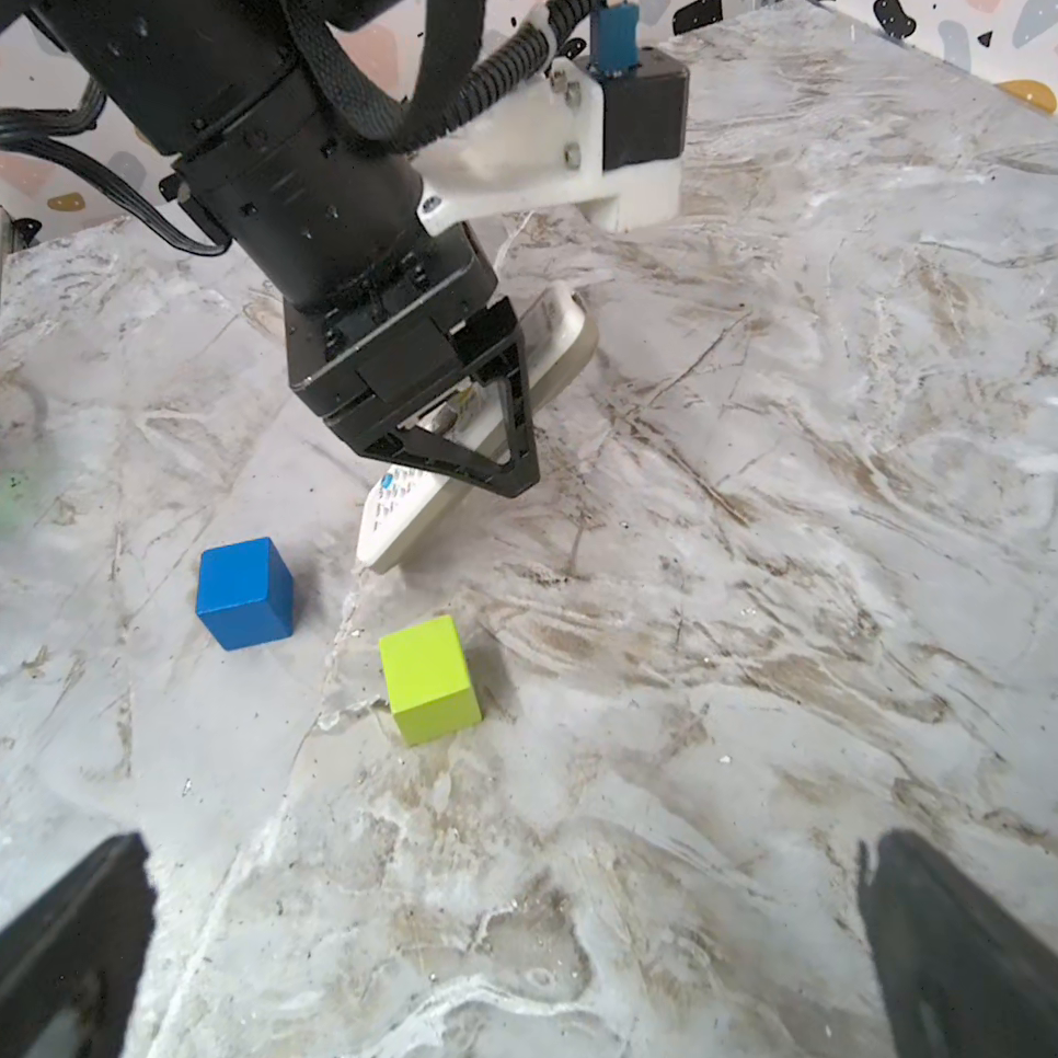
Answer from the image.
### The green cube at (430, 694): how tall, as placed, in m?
0.03 metres.

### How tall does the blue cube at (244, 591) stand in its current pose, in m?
0.03 metres.

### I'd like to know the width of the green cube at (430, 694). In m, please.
0.03 metres.

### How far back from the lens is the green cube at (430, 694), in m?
0.26 metres.

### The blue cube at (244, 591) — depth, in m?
0.30 metres.

